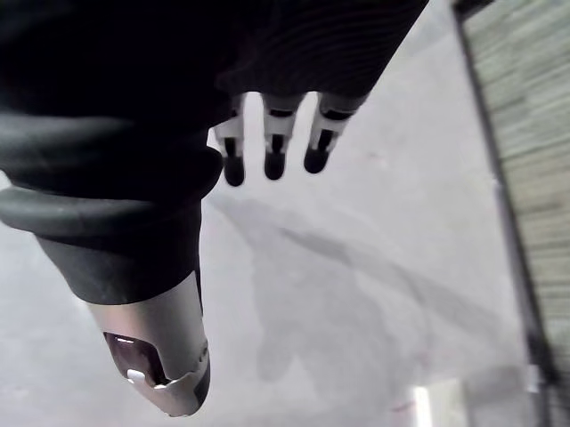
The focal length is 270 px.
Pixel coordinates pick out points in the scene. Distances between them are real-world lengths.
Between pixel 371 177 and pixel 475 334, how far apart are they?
0.239m

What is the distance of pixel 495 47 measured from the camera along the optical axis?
0.528 m

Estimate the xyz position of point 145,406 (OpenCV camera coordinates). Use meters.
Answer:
(-0.068, 0.095, 0.138)

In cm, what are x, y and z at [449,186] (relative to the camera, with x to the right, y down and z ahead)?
(24.2, -5.3, 38.0)

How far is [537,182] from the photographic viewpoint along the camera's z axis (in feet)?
1.459

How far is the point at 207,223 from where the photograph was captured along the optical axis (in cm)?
17.8

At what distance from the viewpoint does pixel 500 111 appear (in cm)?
50.6

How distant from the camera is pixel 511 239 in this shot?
45.5 centimetres

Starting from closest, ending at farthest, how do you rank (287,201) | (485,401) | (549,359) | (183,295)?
1. (183,295)
2. (287,201)
3. (485,401)
4. (549,359)

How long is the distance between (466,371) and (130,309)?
1.228ft

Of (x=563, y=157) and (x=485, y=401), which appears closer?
(x=485, y=401)

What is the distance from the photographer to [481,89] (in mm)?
538

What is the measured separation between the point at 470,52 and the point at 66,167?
772 mm

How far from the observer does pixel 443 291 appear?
1.023 feet

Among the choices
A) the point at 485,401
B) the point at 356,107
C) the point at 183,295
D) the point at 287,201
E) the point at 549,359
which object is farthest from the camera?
the point at 549,359

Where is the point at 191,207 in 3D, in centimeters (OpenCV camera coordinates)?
(-2.0, -0.4, 6.3)

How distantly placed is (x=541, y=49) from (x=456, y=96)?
184 mm

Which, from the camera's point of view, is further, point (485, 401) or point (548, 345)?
point (548, 345)

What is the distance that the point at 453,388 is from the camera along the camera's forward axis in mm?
282

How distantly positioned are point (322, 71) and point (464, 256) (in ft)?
1.259

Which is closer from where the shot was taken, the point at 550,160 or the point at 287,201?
the point at 287,201

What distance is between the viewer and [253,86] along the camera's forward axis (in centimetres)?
6.4

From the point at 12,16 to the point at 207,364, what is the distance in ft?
0.322
